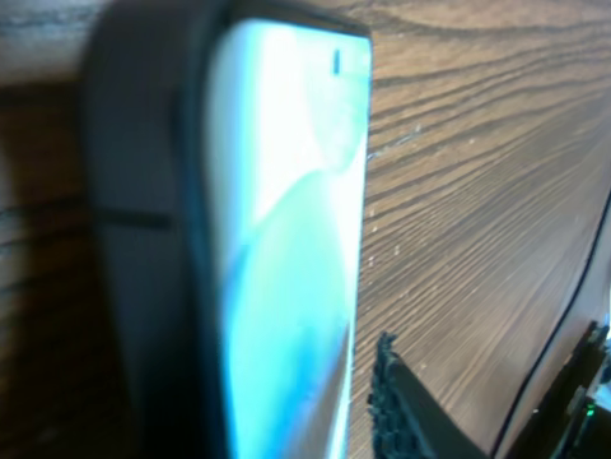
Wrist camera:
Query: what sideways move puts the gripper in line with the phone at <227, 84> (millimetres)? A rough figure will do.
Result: left 9 mm
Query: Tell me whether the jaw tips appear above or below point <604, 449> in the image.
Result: above
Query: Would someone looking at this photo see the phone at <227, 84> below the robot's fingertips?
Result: no
